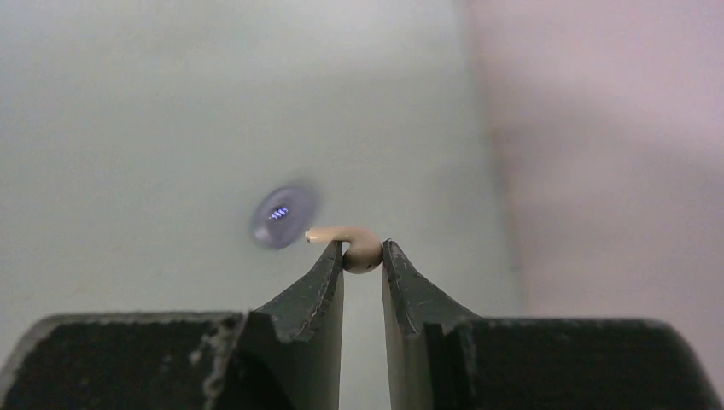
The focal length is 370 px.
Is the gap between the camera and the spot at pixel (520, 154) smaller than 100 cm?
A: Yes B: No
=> A
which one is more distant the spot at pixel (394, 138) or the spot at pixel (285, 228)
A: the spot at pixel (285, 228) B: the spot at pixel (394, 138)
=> B
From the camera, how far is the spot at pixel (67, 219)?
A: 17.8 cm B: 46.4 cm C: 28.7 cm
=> C
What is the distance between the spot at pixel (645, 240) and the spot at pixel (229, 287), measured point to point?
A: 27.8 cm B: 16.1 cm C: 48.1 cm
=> C
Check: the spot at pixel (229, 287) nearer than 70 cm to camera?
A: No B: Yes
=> B
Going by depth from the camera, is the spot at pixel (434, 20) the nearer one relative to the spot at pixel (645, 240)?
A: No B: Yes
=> A
